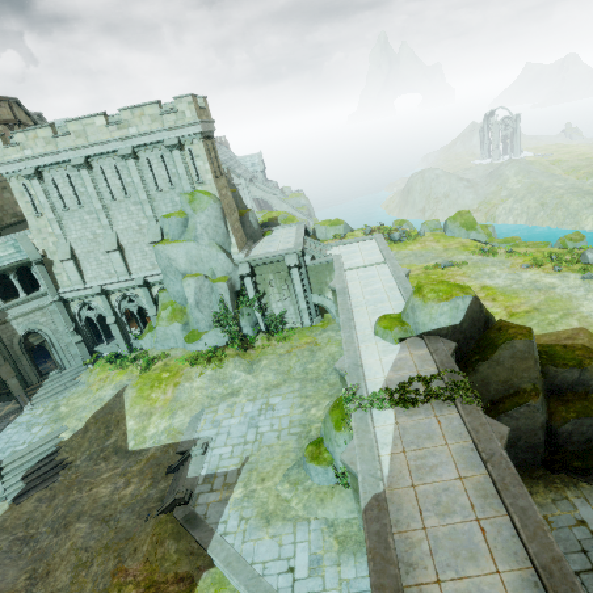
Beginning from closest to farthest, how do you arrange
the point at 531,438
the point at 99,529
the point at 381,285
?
the point at 531,438 → the point at 99,529 → the point at 381,285

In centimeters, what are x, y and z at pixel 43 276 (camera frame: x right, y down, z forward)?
(-1772, -140, 3146)

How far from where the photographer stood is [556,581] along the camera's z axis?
798 centimetres

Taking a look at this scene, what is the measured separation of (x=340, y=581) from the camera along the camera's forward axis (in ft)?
46.4

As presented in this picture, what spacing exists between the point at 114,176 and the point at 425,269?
25.8 metres

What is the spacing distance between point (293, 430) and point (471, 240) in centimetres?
2992

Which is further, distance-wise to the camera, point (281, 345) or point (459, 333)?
point (281, 345)

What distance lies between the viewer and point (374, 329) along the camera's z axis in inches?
763

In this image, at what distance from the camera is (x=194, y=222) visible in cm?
2896

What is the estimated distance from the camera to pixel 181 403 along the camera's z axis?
26246 mm

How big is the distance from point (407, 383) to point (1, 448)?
2558 cm

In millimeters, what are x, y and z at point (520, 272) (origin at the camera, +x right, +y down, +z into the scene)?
(18107, -1939, 32439)

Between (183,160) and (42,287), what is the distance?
14.2 m

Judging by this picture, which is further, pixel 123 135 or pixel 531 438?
pixel 123 135

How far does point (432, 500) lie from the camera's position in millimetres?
10656

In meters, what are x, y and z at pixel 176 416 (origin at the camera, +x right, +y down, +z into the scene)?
(-6.95, 7.09, 25.33)

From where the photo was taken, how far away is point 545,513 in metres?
14.3

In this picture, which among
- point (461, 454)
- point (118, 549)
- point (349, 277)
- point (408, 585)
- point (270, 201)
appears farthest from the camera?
point (270, 201)

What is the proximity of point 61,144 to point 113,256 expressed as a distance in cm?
766

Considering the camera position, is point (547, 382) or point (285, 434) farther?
point (285, 434)

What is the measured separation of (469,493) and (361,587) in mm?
6057

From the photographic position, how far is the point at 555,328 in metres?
24.2

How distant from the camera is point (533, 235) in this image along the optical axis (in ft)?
204
